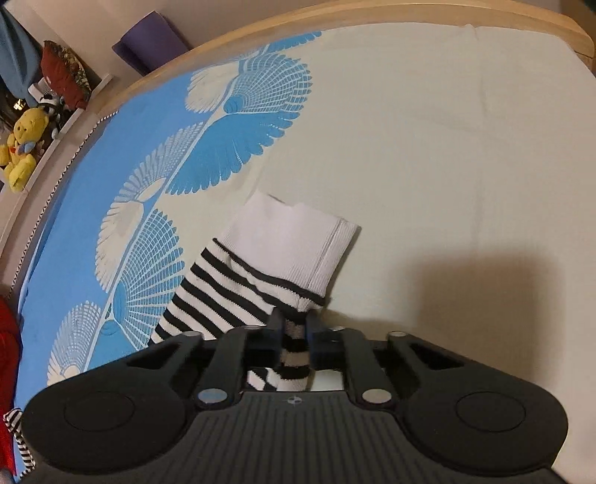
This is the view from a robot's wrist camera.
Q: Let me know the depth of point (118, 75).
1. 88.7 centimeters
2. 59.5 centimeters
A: 1
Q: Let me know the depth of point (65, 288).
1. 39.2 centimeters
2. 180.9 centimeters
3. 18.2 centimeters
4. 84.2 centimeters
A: 1
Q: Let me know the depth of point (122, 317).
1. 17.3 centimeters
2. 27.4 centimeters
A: 2
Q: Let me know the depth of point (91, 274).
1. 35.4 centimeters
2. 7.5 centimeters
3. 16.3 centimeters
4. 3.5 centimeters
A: 1
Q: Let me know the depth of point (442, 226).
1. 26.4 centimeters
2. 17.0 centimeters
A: 2
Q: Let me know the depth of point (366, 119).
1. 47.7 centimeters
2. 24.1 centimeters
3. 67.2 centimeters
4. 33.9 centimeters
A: 2
